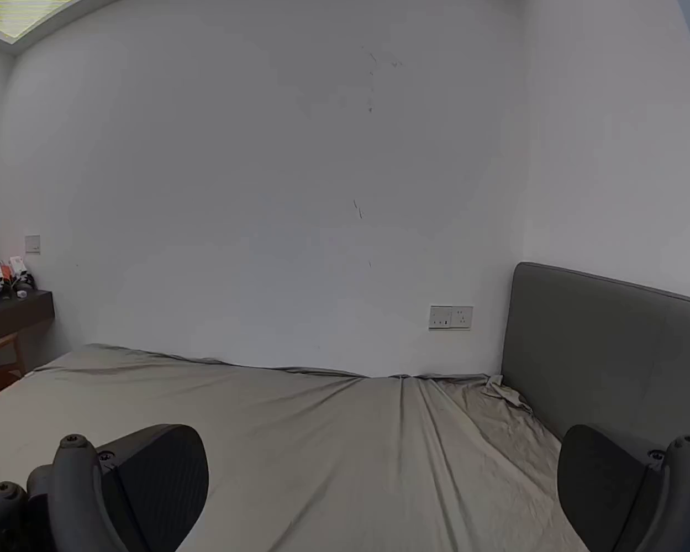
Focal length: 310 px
camera depth of the spot at x=431, y=404 (centimetres):
99
the spot at x=225, y=522 z distance from camera (centimetres):
48
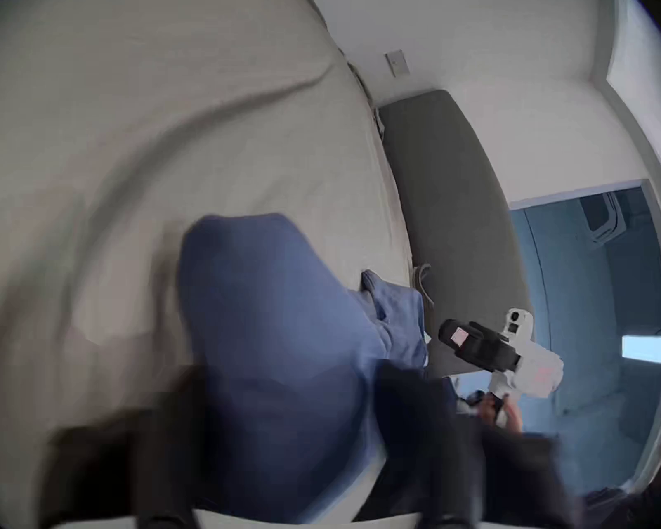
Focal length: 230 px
camera depth of the spot at x=413, y=196 (centimetres):
102
the spot at x=445, y=256 z distance from camera (centimetres):
90
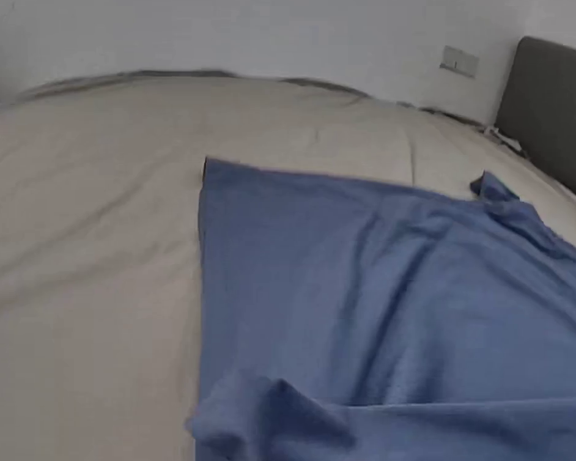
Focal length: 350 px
camera depth of the spot at x=344, y=378 (centimetres):
22
the spot at x=460, y=173 z distance from camera (centimetres):
70
